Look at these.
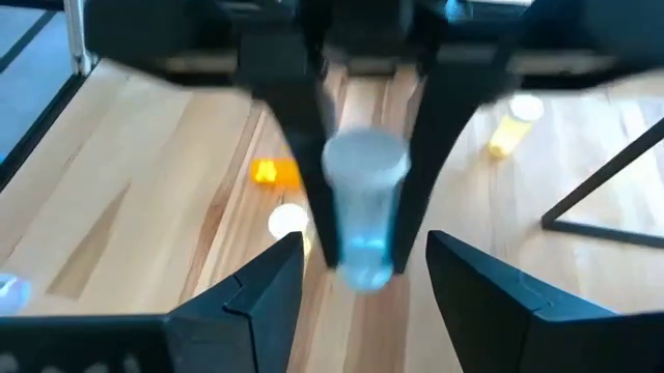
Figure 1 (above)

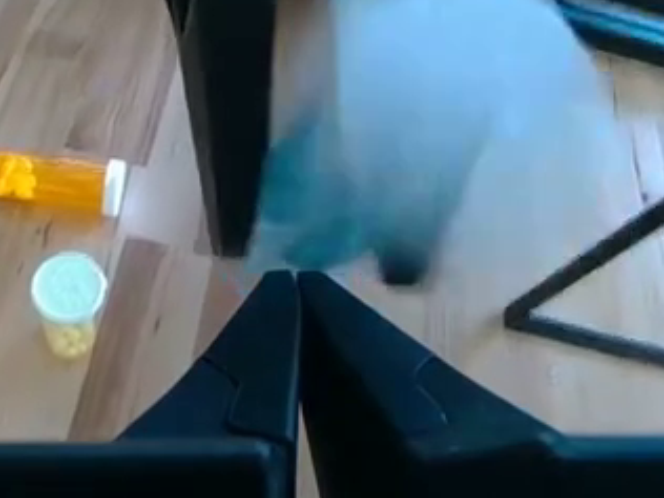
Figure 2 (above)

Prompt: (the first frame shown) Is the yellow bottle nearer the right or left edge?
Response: right

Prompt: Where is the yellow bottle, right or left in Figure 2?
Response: left

